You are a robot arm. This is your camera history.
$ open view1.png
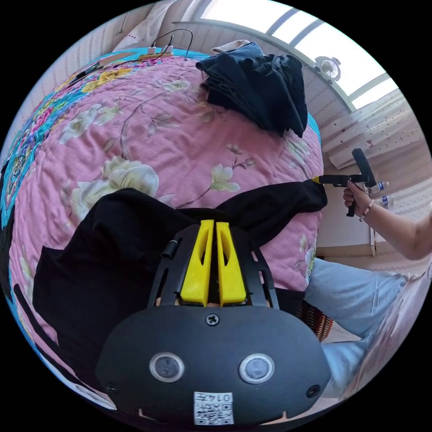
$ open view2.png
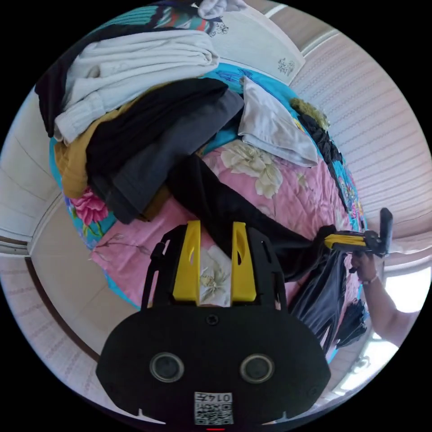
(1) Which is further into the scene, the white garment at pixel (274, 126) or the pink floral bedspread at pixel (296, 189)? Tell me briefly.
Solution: The pink floral bedspread lies farther out.
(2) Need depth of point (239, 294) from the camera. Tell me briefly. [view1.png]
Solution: Approximately 6.2 centimetres.
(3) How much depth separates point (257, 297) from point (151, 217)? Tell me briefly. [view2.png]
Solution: Around 8.5 centimetres, I think.
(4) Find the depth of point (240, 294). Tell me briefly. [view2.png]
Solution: It's about 6.1 centimetres away.
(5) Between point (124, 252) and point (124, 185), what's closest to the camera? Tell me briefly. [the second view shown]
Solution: Point (124, 185), by the look of it.
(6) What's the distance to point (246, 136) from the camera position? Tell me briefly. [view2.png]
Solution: 24.8 centimetres.
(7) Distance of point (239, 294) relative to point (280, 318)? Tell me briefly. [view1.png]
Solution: 2.6 centimetres
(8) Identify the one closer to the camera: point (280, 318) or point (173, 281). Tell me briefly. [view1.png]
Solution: Looks like point (280, 318).
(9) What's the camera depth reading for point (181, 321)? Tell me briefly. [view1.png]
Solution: 4.4 centimetres, roughly.
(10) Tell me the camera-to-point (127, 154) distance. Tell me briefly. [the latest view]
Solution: Its depth is about 11.8 centimetres.
